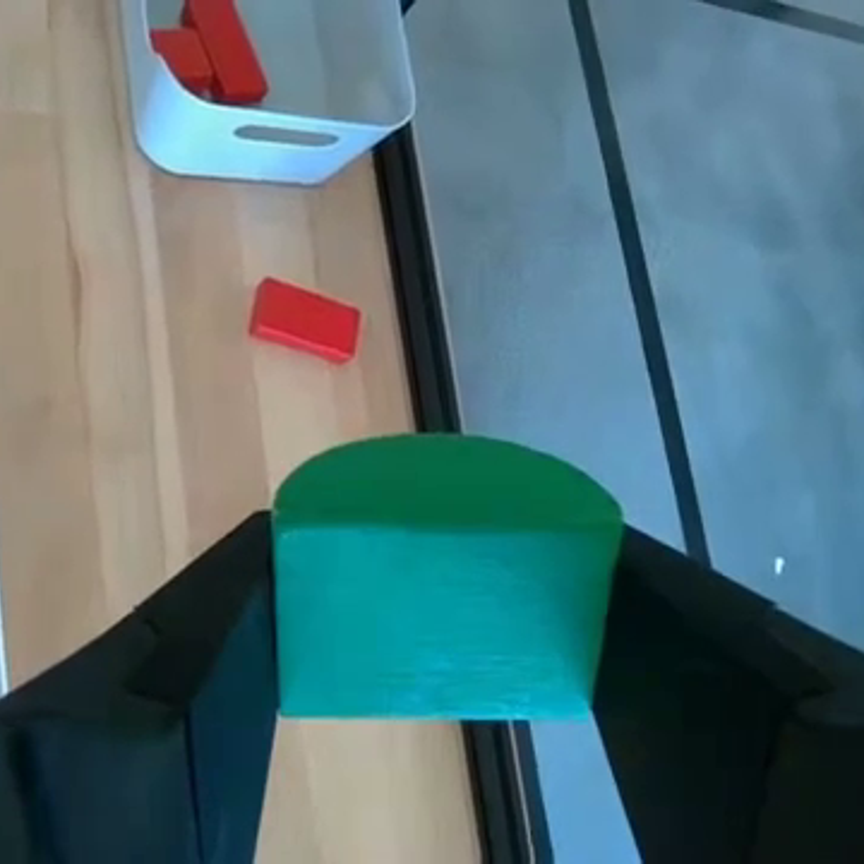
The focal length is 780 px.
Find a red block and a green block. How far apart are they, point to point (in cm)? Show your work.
Red block: pixel (303, 322), depth ≈ 44.3 cm
Green block: pixel (447, 536), depth ≈ 8.8 cm
Gap in the image plane ≈ 7.8 cm
Depth gap = 44.3 - 8.8 = 35.5 cm
Distance = sqrt(gap in the image plane^2 + depth gap^2) = sqrt(7.8^2 + 35.5^2) = 36.3 cm
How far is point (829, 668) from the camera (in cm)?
6.4
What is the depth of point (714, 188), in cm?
200.2
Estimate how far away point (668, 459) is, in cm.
174.5
